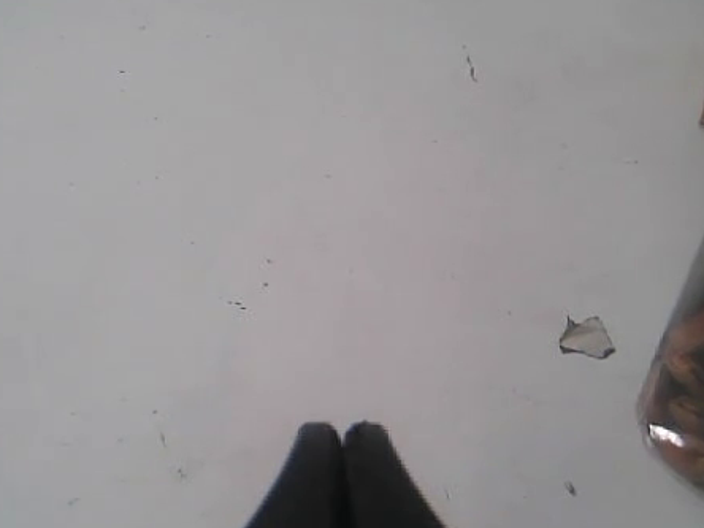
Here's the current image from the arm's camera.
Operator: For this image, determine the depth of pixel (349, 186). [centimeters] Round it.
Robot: Roughly 38 centimeters.
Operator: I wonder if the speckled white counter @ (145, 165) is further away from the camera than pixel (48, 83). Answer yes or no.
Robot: No.
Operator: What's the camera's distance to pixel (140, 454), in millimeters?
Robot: It's roughly 271 millimeters from the lens.
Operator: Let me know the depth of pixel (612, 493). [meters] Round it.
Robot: I'd estimate 0.26 meters.
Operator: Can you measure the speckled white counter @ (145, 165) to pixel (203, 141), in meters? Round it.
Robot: roughly 0.03 meters
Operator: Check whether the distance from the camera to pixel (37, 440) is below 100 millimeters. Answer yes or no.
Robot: No.
